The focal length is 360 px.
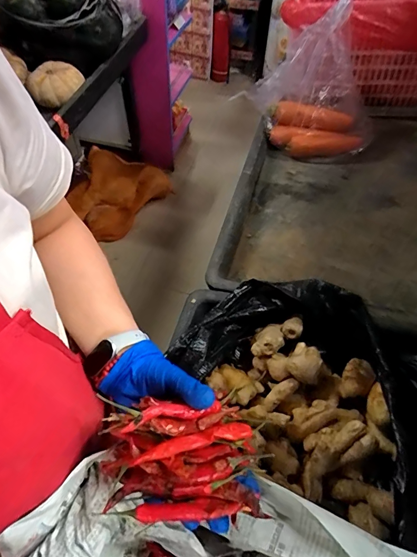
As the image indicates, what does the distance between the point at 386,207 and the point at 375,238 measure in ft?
0.520

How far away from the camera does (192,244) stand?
165.5 cm

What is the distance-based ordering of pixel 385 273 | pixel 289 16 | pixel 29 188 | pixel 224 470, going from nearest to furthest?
1. pixel 29 188
2. pixel 224 470
3. pixel 385 273
4. pixel 289 16

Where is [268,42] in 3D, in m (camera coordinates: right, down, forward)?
(0.303, -1.198, 1.767)

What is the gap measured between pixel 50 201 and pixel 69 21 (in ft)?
3.379

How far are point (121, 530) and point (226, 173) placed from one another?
1.630 metres

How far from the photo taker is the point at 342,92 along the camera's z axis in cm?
88.4

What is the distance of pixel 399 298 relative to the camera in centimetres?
71.1

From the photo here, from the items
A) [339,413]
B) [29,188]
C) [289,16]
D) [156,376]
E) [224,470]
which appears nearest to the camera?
[29,188]

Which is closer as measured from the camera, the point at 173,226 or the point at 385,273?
the point at 385,273

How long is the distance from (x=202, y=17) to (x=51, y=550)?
2226 mm

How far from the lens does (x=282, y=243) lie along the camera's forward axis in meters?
0.802

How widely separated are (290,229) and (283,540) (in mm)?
633

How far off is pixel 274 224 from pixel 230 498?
64.9cm

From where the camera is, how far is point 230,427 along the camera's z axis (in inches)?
10.83

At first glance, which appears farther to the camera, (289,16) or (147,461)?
(289,16)

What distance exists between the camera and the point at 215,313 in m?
0.575

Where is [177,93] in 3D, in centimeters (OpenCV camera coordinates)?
(-15.0, -89.2, 168.4)

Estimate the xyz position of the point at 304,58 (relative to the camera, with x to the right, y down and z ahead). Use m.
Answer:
(0.210, -0.482, 0.762)

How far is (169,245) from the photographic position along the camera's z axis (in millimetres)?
1672

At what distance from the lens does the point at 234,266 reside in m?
0.744

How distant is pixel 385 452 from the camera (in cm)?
51.9

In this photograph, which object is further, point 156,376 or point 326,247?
point 326,247
